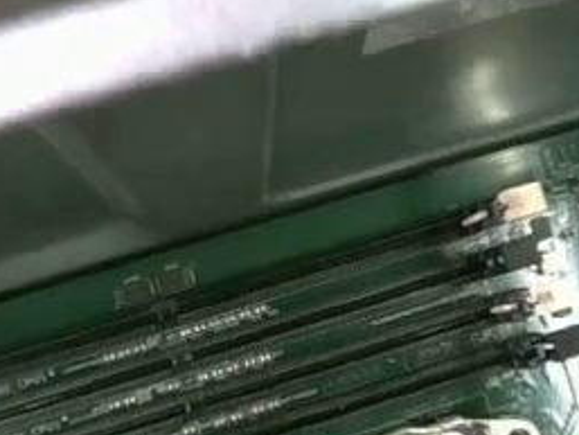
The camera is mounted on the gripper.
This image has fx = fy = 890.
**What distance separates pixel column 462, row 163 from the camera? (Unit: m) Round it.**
0.20 metres.

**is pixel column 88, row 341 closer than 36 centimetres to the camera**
Yes.

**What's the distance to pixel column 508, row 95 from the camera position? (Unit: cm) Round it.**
16 centimetres.

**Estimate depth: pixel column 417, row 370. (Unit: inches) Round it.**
8 inches.

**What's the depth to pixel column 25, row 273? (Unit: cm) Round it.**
19 centimetres.

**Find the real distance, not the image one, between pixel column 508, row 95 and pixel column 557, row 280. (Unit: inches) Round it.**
2 inches.

